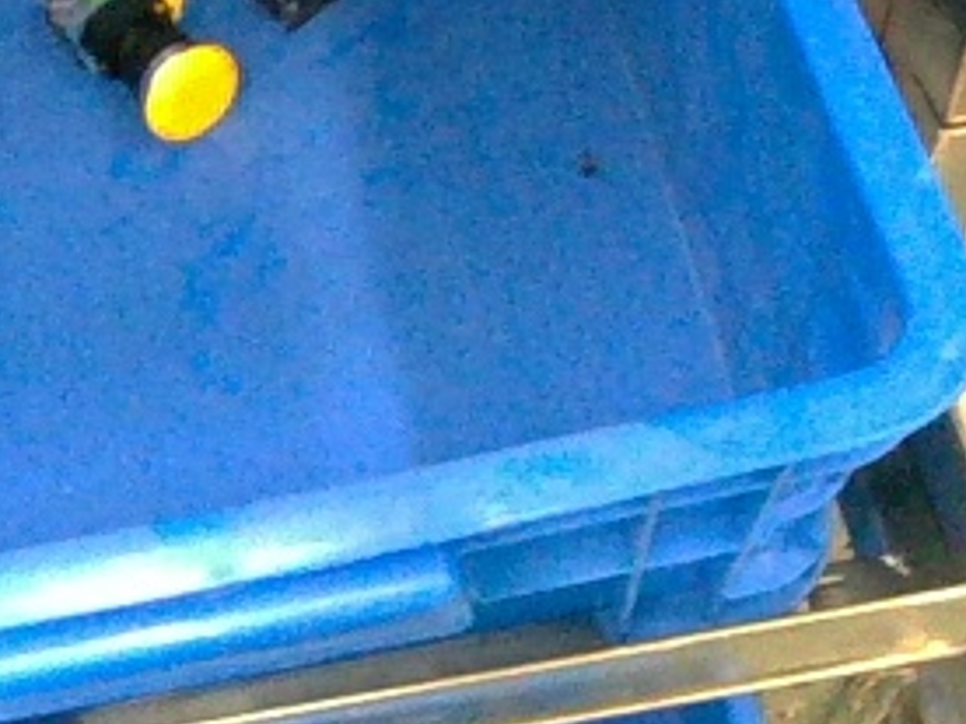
What is the depth value of the yellow button at <194, 78>? Roughly is fine.
Answer: Looks like 20 inches.
Could you tell me whether the yellow button at <194, 78> would fit into a gap 3 inches wide? Write 1 for yes and 0 for no.
Answer: 1
